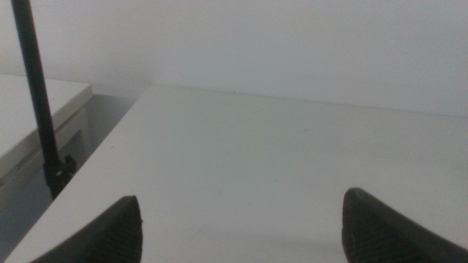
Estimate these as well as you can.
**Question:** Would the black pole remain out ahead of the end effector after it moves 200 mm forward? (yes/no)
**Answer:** Yes.

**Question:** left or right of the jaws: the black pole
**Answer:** Left, that's it.

